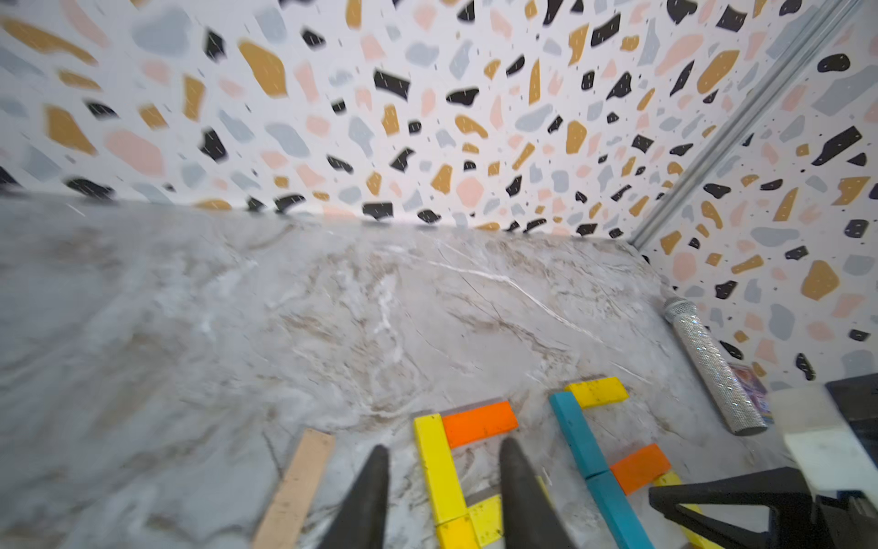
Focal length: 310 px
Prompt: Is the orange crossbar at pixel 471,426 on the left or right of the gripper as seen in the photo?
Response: Right

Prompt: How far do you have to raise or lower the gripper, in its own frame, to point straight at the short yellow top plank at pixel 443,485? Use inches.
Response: Down by 7.9 inches

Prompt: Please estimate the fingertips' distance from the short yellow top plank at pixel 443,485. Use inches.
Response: 9.1 inches

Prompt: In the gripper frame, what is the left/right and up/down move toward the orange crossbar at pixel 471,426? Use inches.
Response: Right by 1.6 inches and down by 7.5 inches

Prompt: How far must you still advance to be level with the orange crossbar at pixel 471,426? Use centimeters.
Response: 17.2 centimeters

